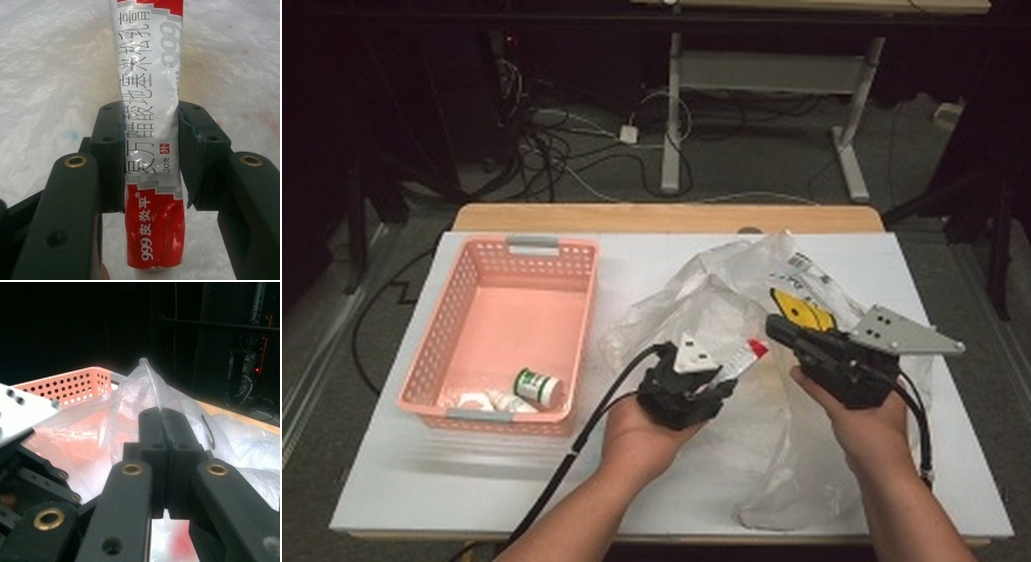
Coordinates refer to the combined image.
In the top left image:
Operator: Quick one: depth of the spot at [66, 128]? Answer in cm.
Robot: 17.6 cm.
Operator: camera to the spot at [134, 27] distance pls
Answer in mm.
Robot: 98 mm.
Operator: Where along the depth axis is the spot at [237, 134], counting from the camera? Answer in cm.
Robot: 18.7 cm.
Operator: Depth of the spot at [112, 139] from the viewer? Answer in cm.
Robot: 8.2 cm.
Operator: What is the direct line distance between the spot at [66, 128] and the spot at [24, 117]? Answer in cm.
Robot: 3.2 cm.
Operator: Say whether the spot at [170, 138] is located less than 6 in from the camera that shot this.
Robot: Yes.
